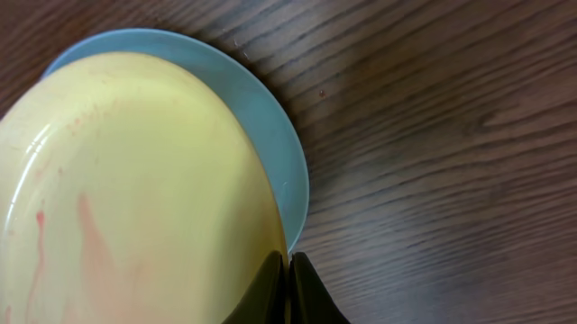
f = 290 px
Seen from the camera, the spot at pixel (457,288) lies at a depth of 22 cm.
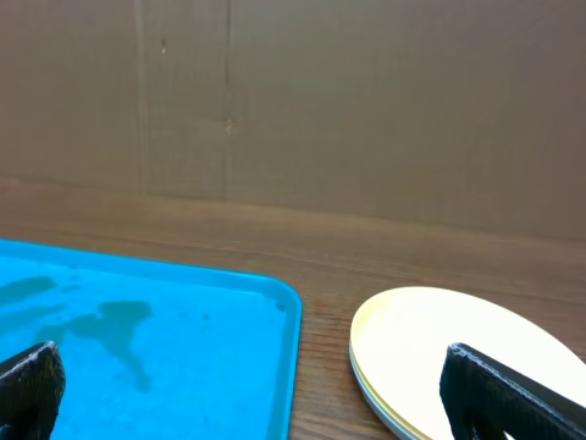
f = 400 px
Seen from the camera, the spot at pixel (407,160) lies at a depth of 60 cm.
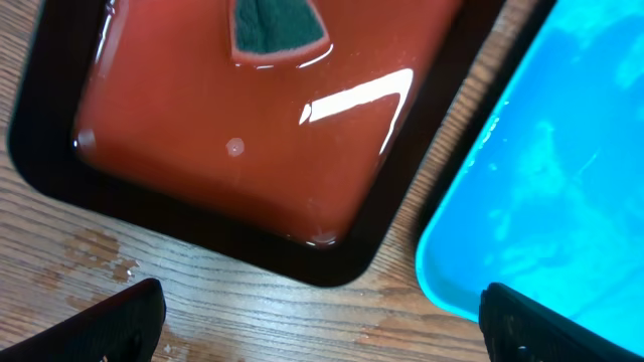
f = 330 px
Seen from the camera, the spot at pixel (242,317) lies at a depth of 23 cm.
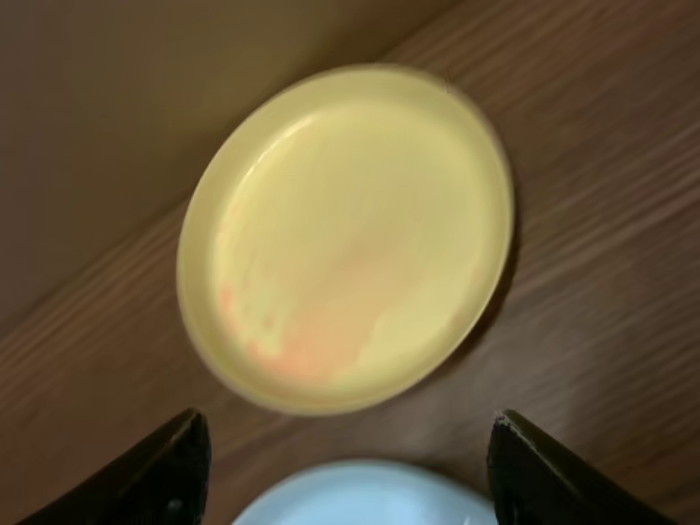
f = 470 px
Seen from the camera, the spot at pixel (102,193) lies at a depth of 29 cm.
